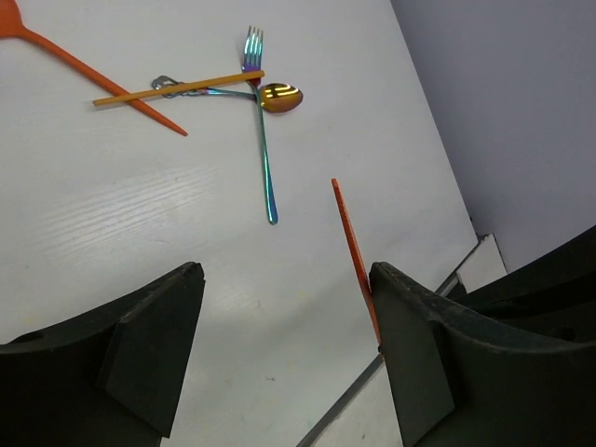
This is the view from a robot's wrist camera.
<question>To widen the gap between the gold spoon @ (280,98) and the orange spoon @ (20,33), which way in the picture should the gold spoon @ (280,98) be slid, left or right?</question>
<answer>right</answer>
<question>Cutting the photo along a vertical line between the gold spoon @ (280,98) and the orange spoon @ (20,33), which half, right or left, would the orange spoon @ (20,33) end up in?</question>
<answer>left</answer>
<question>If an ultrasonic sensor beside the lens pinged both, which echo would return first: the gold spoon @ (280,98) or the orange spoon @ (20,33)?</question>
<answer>the orange spoon</answer>
